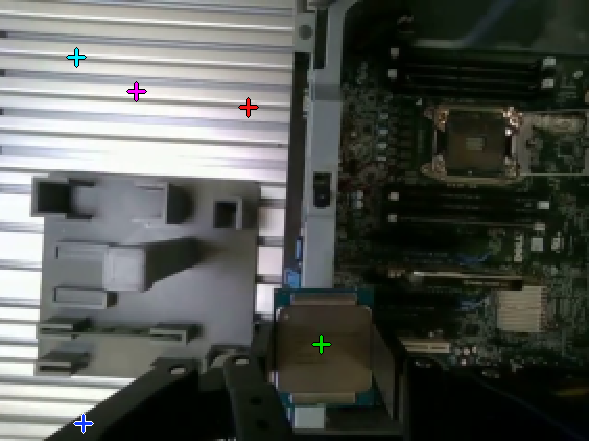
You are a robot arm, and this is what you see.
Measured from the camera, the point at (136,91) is 377 mm away.
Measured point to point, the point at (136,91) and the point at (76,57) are 73 mm apart.
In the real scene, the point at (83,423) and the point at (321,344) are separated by 100 mm, point to point.
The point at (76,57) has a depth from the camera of 376 mm.
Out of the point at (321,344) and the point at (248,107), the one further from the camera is the point at (248,107).
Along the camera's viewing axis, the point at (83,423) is 78 mm out.
